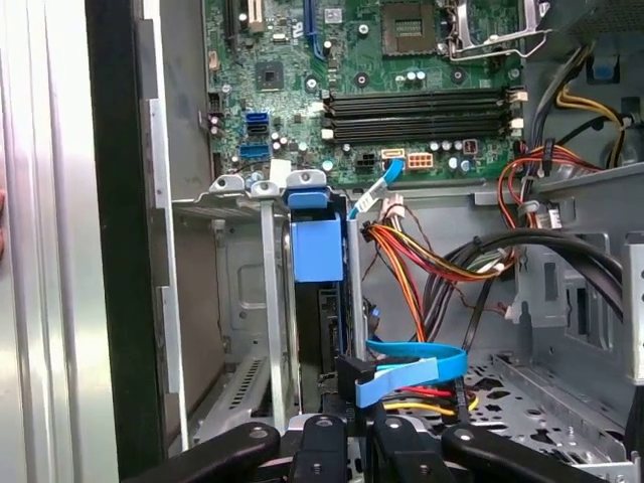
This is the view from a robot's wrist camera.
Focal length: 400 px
Input: What is the distance between the camera and the spot at (551, 93), in centimeters? A rough figure will do.
Output: 30
Input: Depth to the spot at (517, 32), please. Report lengths in centimeters. A rough figure will do.
Output: 29
Input: Do you think the spot at (339, 199) or the spot at (65, 330) is closer to the camera?
Output: spot at (339, 199)
Input: The spot at (586, 288): more than 80 cm from the lens or not?
Output: No
Input: I'm trying to figure out if the spot at (345, 17) or the spot at (134, 90) is closer to the camera. Which?
Output: spot at (134, 90)
